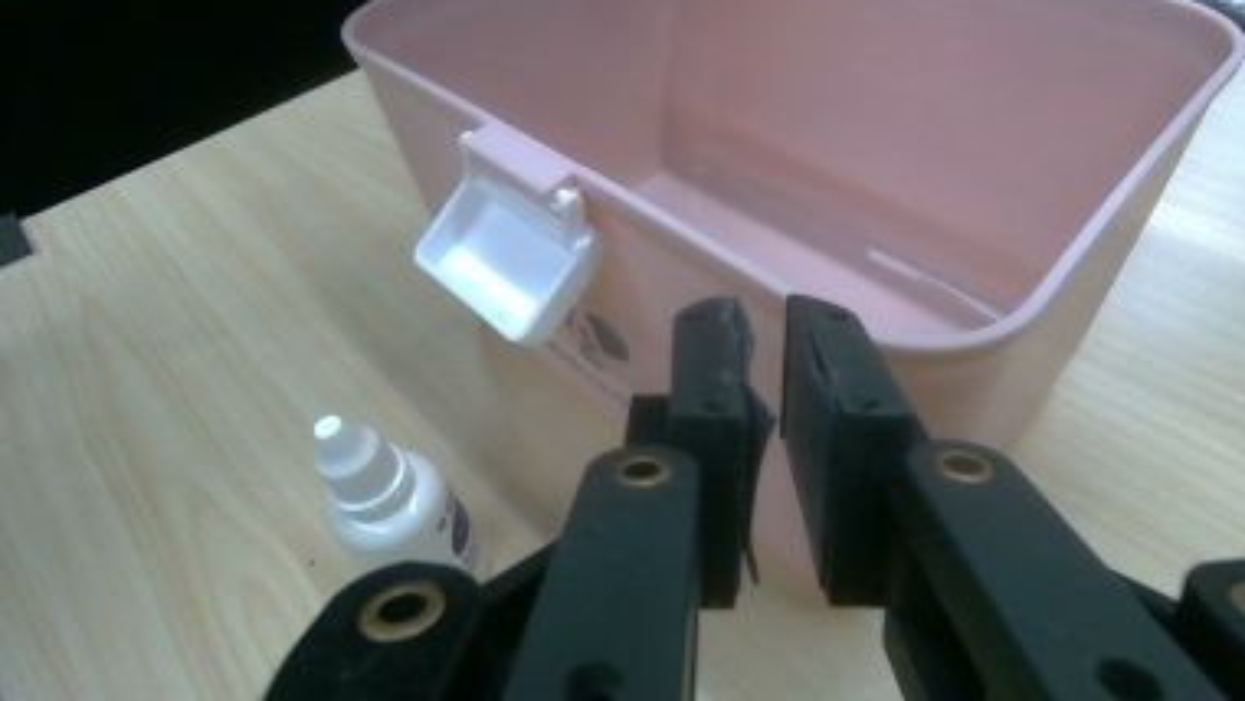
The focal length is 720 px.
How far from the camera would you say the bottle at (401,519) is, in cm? 18.1 cm
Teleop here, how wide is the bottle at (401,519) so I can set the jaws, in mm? 27 mm
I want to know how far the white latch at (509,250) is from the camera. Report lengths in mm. 170 mm
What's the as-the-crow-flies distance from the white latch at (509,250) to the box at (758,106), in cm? 19.1 cm
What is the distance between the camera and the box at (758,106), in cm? 32.8 cm
